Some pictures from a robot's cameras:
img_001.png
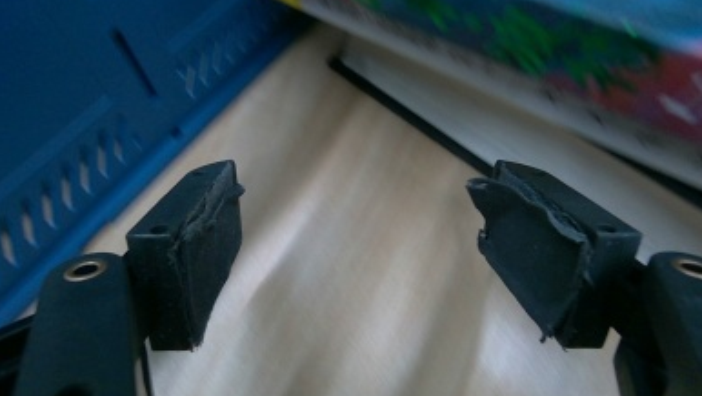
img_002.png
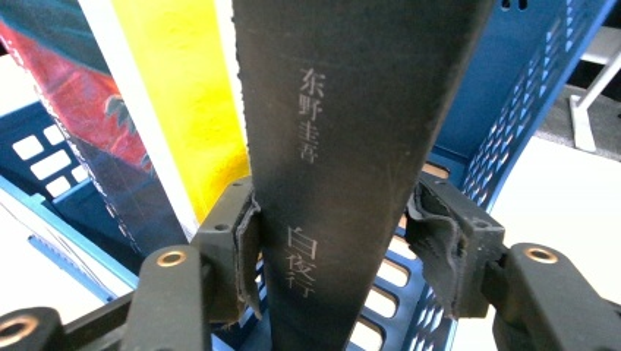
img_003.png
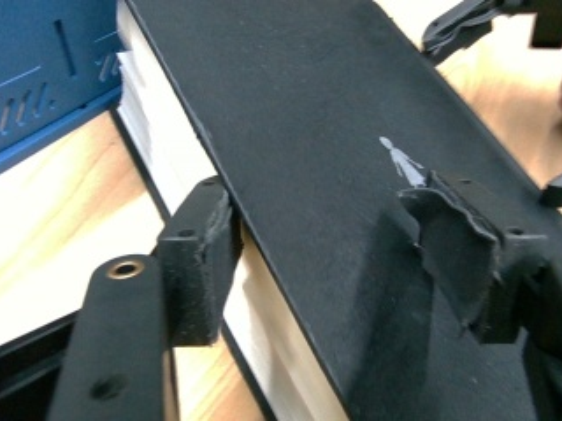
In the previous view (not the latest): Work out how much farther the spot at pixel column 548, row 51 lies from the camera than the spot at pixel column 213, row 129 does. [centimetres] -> 3.8 cm
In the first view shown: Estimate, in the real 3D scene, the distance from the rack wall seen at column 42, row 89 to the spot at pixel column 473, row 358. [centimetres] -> 12.4 cm
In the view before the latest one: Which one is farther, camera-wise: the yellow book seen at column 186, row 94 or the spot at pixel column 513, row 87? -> The spot at pixel column 513, row 87
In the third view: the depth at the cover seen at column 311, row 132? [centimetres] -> 13.2 cm
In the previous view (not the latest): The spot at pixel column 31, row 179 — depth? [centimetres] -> 19.9 cm
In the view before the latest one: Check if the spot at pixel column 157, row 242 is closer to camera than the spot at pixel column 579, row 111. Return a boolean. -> True
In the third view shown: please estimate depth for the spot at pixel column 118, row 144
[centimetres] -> 17.1 cm
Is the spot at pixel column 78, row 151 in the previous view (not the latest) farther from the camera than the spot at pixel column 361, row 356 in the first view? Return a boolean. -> True
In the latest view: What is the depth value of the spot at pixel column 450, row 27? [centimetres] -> 18.6 cm
